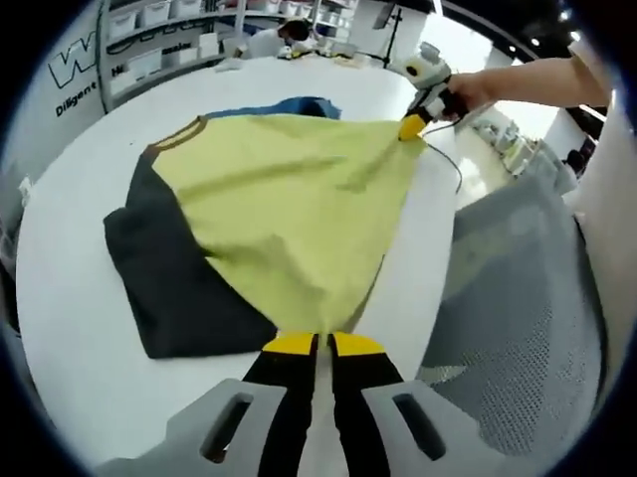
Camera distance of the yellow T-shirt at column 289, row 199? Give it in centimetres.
22.5 centimetres
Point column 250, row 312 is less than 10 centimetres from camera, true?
no
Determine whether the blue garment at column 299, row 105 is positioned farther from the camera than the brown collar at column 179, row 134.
yes
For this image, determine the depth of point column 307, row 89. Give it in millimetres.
503 millimetres
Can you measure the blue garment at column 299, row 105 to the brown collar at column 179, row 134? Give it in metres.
0.233 metres
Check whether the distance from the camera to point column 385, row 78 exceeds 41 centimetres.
yes
